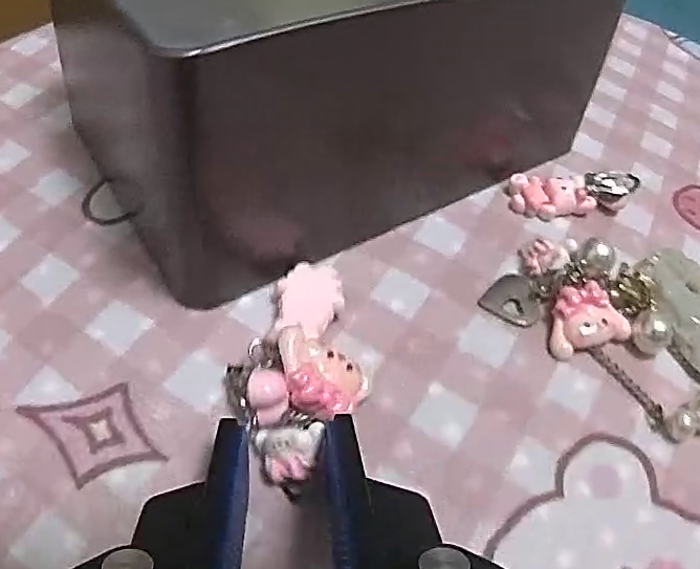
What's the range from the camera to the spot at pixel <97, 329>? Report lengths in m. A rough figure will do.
The spot at pixel <97, 329> sits about 0.14 m away.

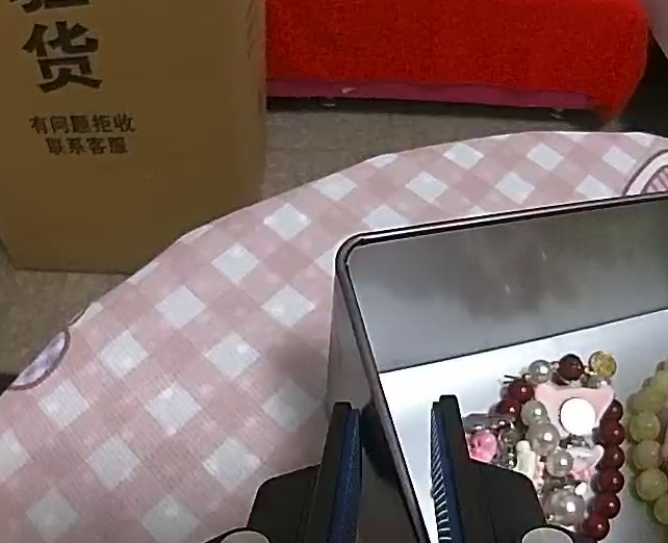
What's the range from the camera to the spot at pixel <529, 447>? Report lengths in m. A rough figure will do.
The spot at pixel <529, 447> sits about 0.17 m away.

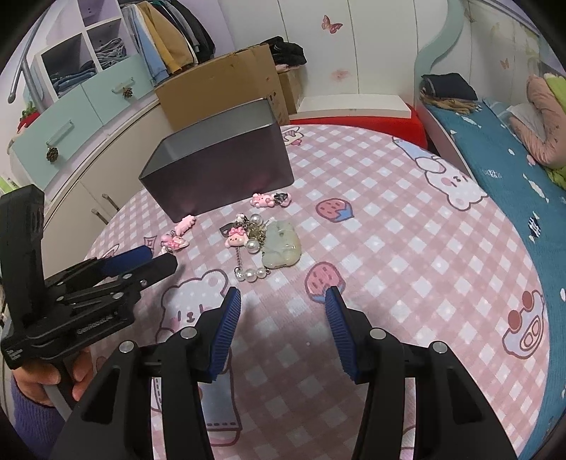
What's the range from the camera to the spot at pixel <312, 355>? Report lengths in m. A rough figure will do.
The spot at pixel <312, 355> sits about 0.12 m away.

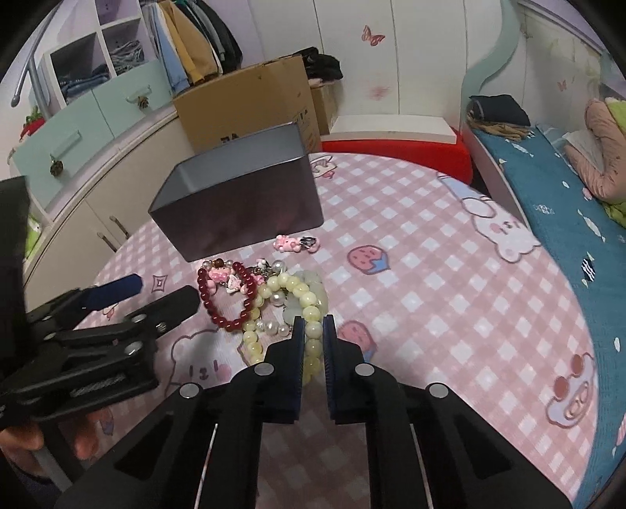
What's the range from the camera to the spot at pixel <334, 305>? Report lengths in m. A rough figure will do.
The spot at pixel <334, 305> sits about 0.16 m away.

